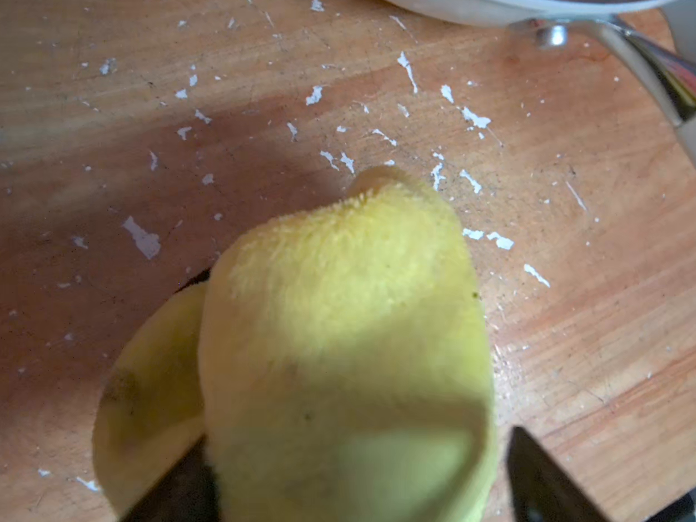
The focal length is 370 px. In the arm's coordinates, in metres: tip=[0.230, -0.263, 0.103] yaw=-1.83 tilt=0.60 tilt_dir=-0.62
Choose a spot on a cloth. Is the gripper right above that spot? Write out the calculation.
Cloth: pixel (342, 343)
Going straight down, the gripper lands at: (319, 362)
Offset right in the image: about -0.008 m, ignoring height (the point only appears right of the landing spot because of the viewpoint)
Offset up in the image: about 0.027 m
Image right, in the arm's axes = (cos(yaw), sin(yaw)) = (cos(-1.83), sin(-1.83)) = (-0.256, -0.967)
Image up, in the arm's axes = (-sin(yaw), cos(yaw)) = (0.967, -0.256)
Move = offset right * image right + offset up * image up = -0.008 * (-0.256, -0.967) + 0.027 * (0.967, -0.256) = (0.028, 0.001) m
New position = tip + move = (0.230, -0.263) + (0.028, 0.001) = (0.258, -0.262) m
Length of the move = sqrt(0.028^2 + 0.001^2) = 0.028 m
Lined up (within 0.02 m)? 0.028 >= 0.02, so no
